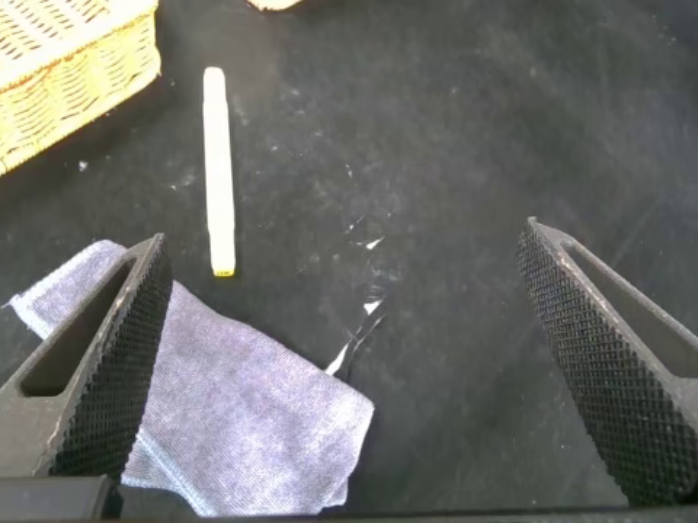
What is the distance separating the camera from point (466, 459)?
293 millimetres

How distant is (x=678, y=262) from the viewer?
0.42m

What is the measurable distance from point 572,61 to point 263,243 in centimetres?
37.1

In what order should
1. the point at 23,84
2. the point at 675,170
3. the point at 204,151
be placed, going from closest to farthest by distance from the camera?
the point at 23,84 → the point at 204,151 → the point at 675,170

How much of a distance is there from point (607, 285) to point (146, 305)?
98 mm

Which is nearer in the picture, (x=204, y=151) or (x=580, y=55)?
(x=204, y=151)

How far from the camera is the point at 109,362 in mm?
80

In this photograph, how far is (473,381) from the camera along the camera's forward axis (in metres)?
0.32

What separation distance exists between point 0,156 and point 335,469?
256 mm

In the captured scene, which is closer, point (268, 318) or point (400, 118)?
point (268, 318)

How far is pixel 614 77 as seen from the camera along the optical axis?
0.49 metres

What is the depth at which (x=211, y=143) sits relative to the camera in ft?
1.00

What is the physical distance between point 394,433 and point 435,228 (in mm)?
148

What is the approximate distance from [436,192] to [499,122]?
10.3cm

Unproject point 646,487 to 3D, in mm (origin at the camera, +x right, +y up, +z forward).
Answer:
(50, -39, 84)

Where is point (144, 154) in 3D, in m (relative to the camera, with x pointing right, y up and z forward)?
(-0.134, 0.070, 0.297)

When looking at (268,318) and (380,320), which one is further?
(380,320)

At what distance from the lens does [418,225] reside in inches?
13.67

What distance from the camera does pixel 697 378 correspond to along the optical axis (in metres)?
0.08

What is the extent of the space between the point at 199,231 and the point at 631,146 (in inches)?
15.84

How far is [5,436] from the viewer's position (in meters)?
0.06

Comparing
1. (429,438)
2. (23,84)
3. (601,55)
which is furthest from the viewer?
(601,55)

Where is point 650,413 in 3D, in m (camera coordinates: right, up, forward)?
(0.050, -0.025, 0.083)
